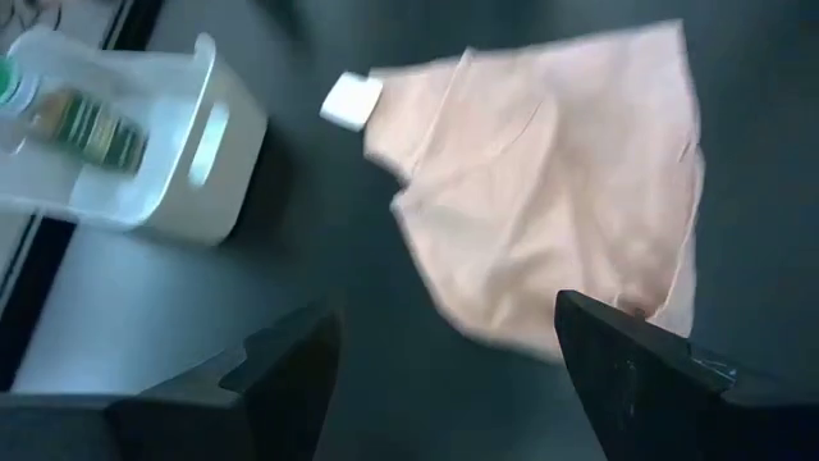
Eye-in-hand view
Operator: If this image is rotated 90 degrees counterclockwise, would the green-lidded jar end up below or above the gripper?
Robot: below
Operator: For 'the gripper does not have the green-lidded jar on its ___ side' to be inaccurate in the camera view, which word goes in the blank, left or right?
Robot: left
